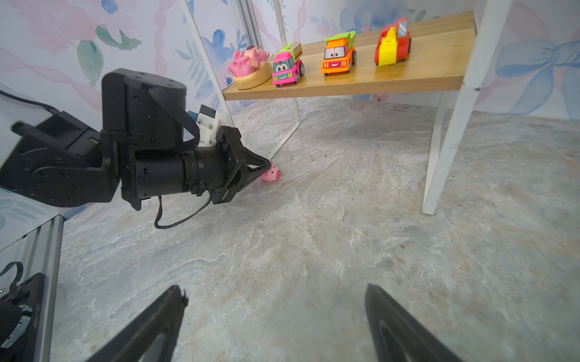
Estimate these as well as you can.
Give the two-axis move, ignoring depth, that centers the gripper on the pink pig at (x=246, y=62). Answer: left by 3.3 centimetres, then up by 9.8 centimetres
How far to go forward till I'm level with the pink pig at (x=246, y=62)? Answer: around 24.4 centimetres
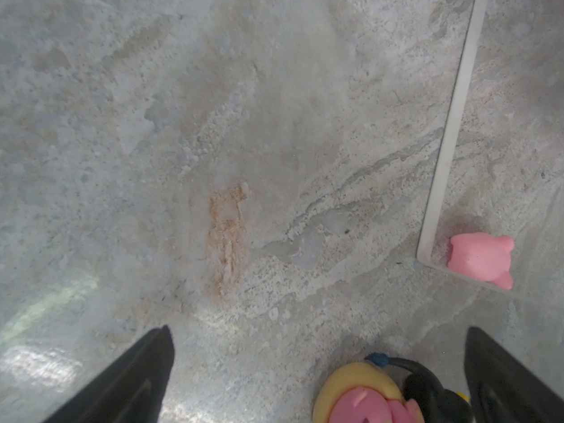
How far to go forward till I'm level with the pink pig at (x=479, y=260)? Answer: around 8.9 centimetres
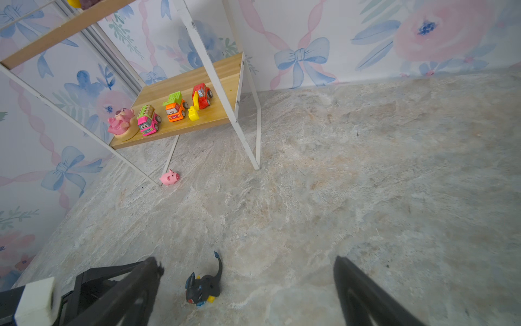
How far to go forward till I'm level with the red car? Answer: around 28.9 centimetres
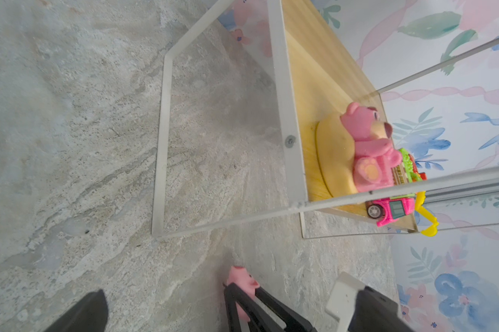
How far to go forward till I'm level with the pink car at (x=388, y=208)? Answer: around 10.3 centimetres
